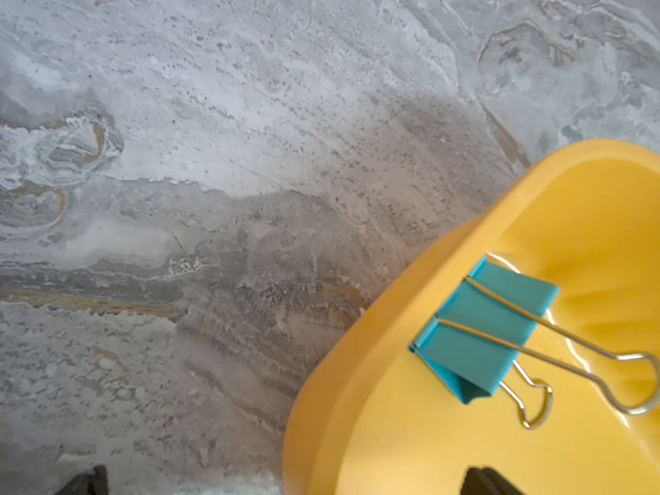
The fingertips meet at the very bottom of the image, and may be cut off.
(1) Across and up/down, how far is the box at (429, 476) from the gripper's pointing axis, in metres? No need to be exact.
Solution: right by 0.05m / down by 0.05m
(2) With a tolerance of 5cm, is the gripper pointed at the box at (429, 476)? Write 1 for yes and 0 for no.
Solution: 0
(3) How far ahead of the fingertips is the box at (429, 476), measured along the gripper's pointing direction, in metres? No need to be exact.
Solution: 0.03m
